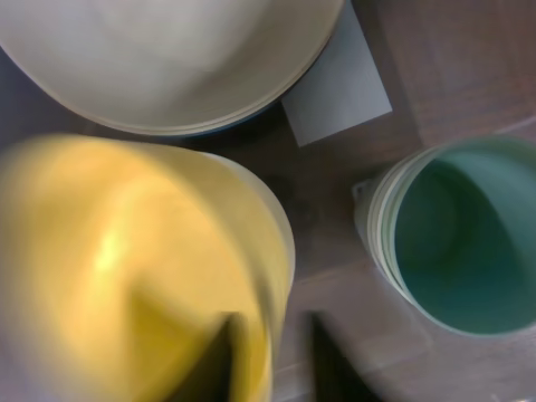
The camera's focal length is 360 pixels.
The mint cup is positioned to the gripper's right.
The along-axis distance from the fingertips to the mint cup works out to 0.088m.
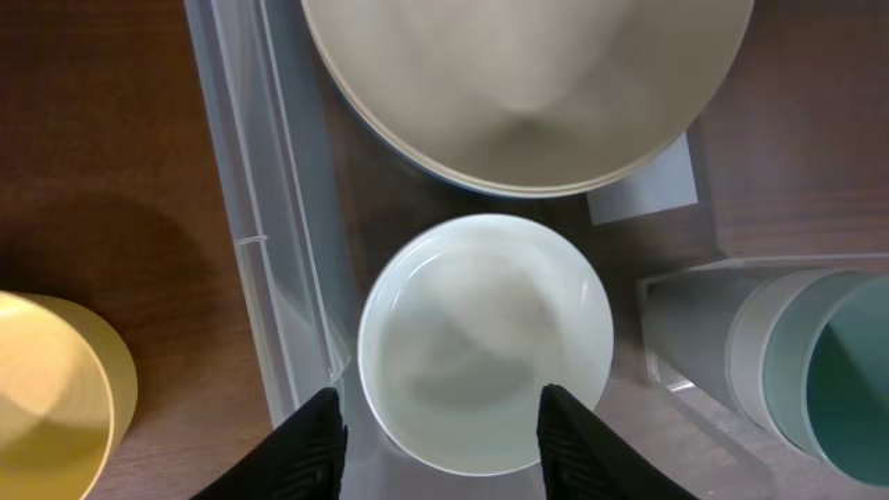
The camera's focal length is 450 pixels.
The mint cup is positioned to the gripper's right.
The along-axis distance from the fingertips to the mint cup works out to 0.095m.
